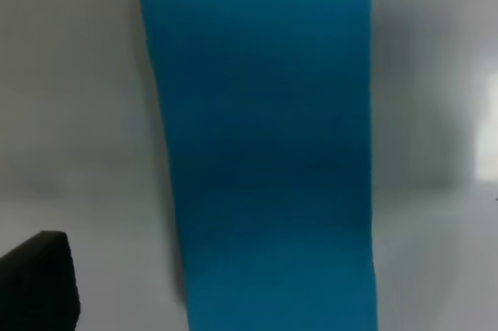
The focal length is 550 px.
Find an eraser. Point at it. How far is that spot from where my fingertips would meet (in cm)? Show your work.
Where the fingertips would meet: at (311, 286), depth: about 12.0 cm
Eraser: at (265, 150), depth: about 12.9 cm
Ahead = object depth - fingertip depth = 12.9 - 12.0 = 0.9 cm
Right of the fingertips: about -1.0 cm
Down from the fingertips: about -2.9 cm
Straight-line distance = sqrt(ahead^2 + right^2 + down^2) = sqrt(0.9^2 + (-1.0)^2 + (-2.9)^2) = 3.2 cm
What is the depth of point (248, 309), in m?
0.141
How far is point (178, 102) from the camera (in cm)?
12.5
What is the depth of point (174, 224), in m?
0.143
